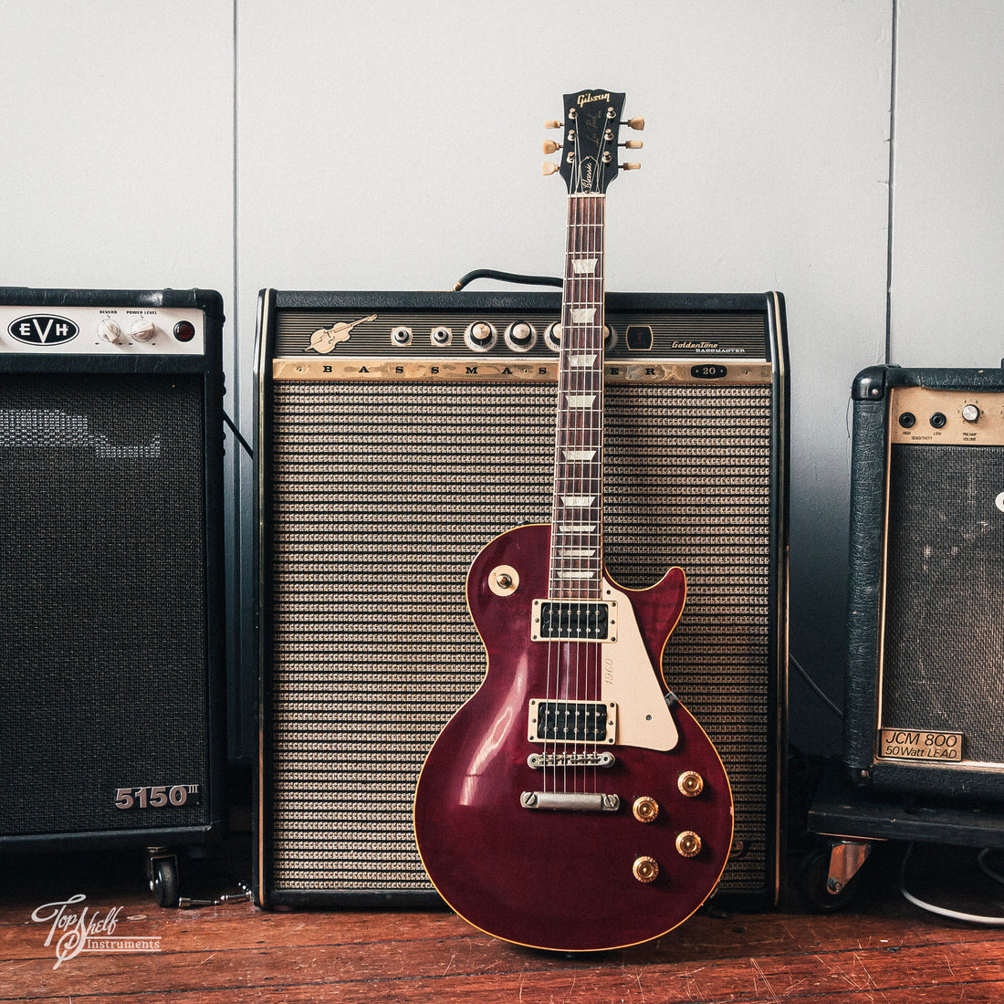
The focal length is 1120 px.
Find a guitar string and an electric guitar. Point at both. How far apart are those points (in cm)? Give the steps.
Guitar string: pixel (582, 487), depth: about 130.3 cm
Electric guitar: pixel (571, 681), depth: about 125.8 cm
Gap across the image: about 21.9 cm
Depth gap = 130.3 - 125.8 = 4.5 cm
Total distance = sqrt(gap across the image^2 + depth gap^2) = sqrt(21.9^2 + 4.5^2) = 22.4 cm
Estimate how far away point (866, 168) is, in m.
1.686
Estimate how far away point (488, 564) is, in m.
1.277
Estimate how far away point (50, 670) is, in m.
1.326
